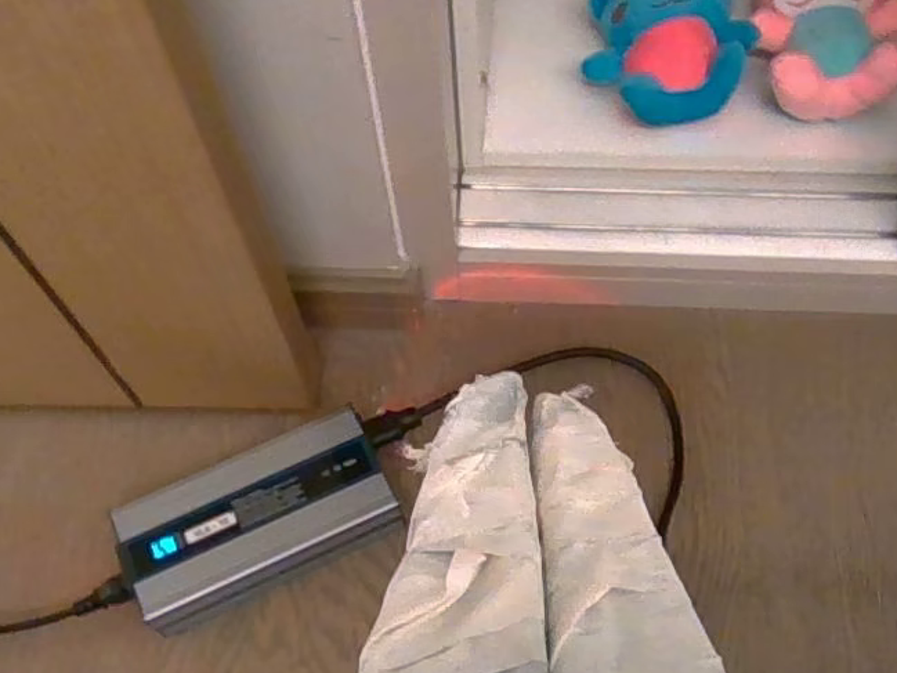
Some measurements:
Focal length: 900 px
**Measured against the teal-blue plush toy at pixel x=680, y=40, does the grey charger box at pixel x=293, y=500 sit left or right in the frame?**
left

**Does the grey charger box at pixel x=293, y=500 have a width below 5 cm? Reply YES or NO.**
NO

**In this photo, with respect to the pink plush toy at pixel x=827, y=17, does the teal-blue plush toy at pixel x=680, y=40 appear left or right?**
left

